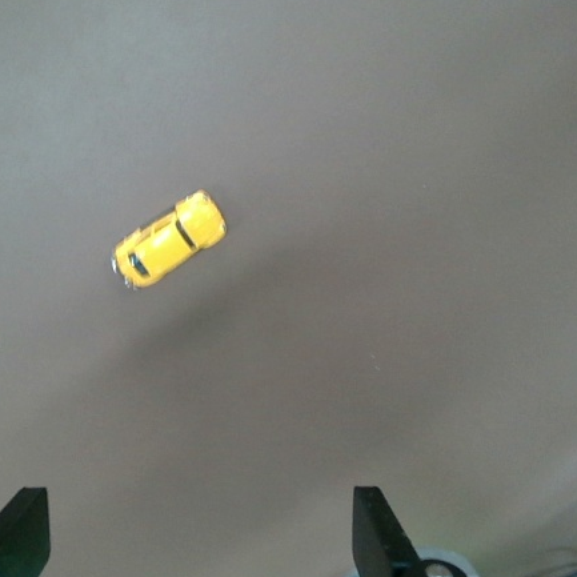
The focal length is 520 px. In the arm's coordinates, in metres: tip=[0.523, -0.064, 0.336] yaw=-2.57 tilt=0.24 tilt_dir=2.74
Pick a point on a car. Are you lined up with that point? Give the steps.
Car: pixel (193, 227)
Where the gripper would land: (173, 269)
Offset right in the image ≈ 0.019 m
Offset up in the image ≈ 0.039 m
Image right, in the arm's axes = (cos(yaw), sin(yaw)) = (cos(-2.57), sin(-2.57)) = (-0.841, -0.541)
Image up, in the arm's axes = (-sin(yaw), cos(yaw)) = (0.541, -0.841)
Move = offset right × image right + offset up × image up = 0.019 × (-0.841, -0.541) + 0.039 × (0.541, -0.841) = (0.005, -0.043) m
Goal = tip + move = (0.523, -0.064) + (0.005, -0.043) = (0.528, -0.107) m
Length of the move = √(0.005² + (-0.043)²) = 0.043 m
Lined up (within 0.02 m)? 0.043 ≥ 0.02, so no
